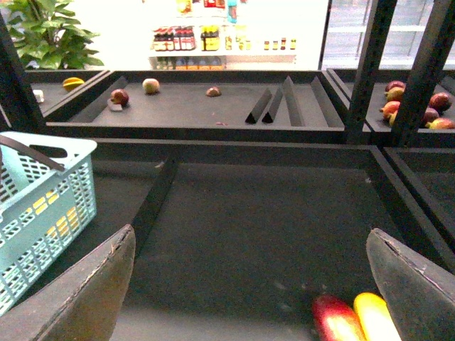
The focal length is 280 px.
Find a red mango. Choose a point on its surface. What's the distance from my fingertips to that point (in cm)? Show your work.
Where the fingertips would meet: pixel (250, 237), depth ~ 10.0 cm
Red mango: pixel (334, 317), depth ~ 42.8 cm
Forward = object depth - fingertip depth = 42.8 - 10.0 = 32.8 cm
Right of the fingertips ~ 15.5 cm
Down from the fingertips ~ 19.6 cm
Distance = sqrt(forward**2 + right**2 + down**2) = sqrt(32.8**2 + 15.5**2 + 19.6**2) = 41.2 cm
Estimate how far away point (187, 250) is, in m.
0.60
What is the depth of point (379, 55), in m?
0.71
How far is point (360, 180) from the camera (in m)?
0.81
